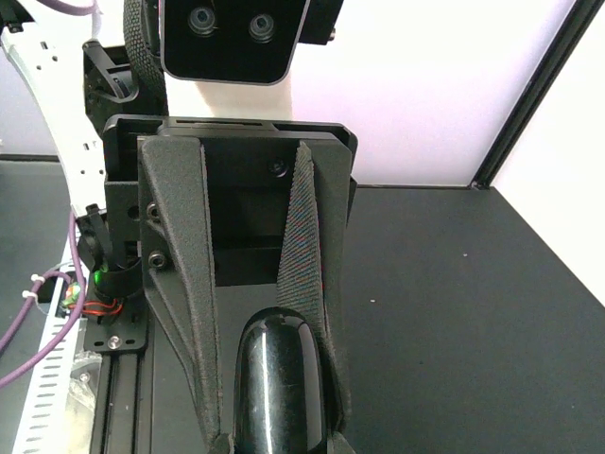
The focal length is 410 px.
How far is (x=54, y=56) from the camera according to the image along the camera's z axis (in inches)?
14.90

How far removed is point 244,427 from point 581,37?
3.022 feet

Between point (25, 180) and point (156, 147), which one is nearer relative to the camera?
point (156, 147)

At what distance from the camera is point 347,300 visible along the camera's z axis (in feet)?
1.97

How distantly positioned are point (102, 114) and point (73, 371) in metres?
0.31

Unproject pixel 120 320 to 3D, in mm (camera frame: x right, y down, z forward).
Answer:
(-221, 113, 480)

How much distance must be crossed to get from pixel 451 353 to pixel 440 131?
474 millimetres

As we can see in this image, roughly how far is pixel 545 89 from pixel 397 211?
0.38 meters

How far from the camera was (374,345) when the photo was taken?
552 mm

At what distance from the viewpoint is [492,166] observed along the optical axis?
93.8 cm

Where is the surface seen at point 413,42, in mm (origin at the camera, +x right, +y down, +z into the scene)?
(189, -318, 718)

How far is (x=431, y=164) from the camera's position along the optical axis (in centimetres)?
91.1

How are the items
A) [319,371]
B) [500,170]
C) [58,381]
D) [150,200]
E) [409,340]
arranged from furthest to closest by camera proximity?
[500,170], [409,340], [58,381], [150,200], [319,371]

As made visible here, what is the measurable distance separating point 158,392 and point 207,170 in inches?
15.35

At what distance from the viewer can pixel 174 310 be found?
13.8 cm

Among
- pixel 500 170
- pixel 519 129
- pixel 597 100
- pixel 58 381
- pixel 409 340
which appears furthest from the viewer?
pixel 500 170

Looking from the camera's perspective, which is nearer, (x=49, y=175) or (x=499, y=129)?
(x=49, y=175)

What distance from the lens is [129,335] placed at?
47.0cm

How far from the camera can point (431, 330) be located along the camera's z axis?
0.59 meters

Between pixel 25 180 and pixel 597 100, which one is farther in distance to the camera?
pixel 597 100

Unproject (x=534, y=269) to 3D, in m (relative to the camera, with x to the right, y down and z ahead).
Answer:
(0.406, 0.074, 0.747)

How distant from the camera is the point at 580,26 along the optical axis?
749 mm

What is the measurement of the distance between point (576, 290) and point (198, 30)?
0.80 metres
